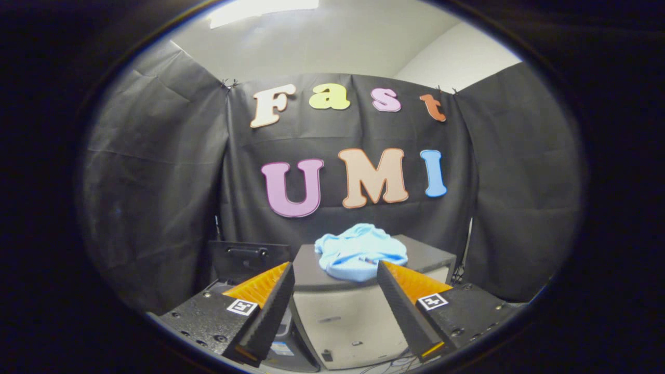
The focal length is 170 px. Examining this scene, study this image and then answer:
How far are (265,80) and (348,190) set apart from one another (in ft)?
2.889

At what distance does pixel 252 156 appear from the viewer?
723mm

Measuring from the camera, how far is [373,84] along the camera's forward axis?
0.788 metres

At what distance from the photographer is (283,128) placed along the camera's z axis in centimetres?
72.7

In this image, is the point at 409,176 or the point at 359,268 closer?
the point at 359,268

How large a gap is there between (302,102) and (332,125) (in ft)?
0.738

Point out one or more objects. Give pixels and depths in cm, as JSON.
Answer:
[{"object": "raised dark lid", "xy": [249, 258], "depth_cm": 53.0}, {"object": "dark-topped pale box", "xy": [348, 317], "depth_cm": 25.9}, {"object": "crumpled light-blue cloth garment", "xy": [359, 252], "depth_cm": 31.8}]

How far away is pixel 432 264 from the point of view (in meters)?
0.284

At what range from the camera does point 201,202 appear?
548 millimetres

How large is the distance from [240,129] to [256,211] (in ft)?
1.567

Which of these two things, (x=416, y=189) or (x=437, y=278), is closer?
(x=437, y=278)

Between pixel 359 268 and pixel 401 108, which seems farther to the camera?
pixel 401 108

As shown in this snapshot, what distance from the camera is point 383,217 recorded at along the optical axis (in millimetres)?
761

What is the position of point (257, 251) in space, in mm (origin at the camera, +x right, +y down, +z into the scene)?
(-281, 235, 527)

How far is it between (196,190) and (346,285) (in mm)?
680

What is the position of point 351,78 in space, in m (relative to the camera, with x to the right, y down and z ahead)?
(0.084, -0.777, 0.774)

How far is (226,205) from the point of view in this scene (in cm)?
67.9

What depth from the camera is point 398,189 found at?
76.6 centimetres
